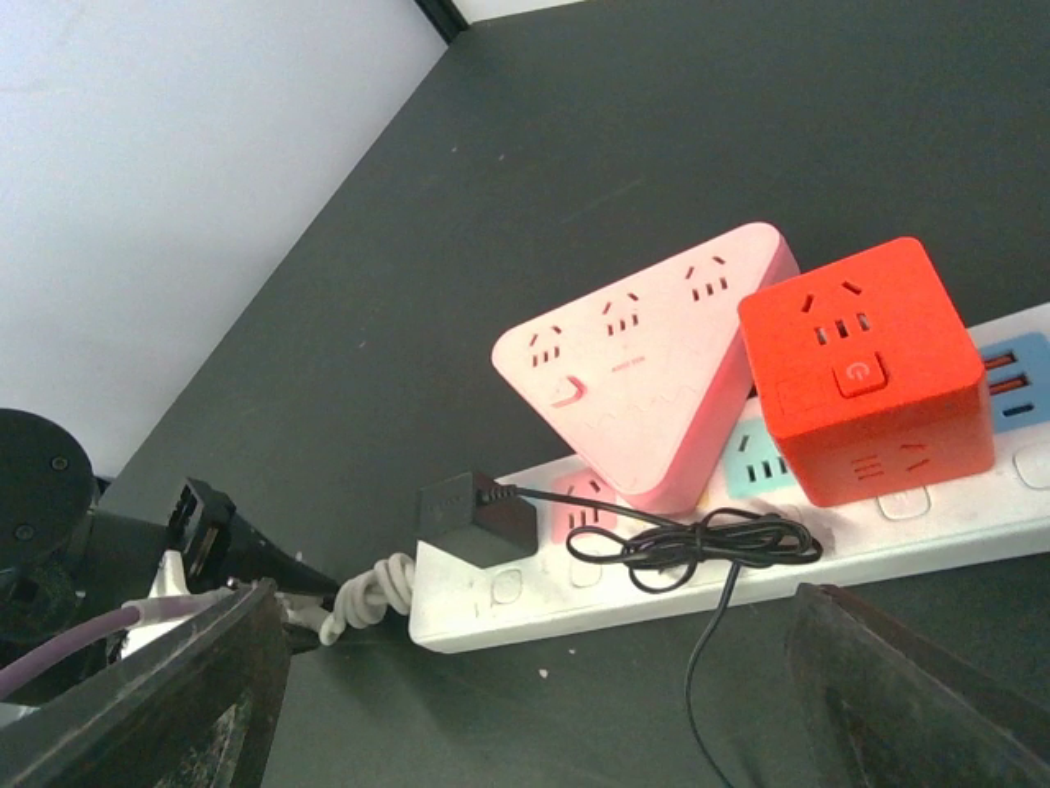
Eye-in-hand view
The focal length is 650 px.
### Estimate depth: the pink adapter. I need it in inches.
10.8 inches

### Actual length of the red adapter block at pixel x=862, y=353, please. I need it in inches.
3.1 inches

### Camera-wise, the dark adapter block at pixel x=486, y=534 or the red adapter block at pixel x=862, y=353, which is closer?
The red adapter block

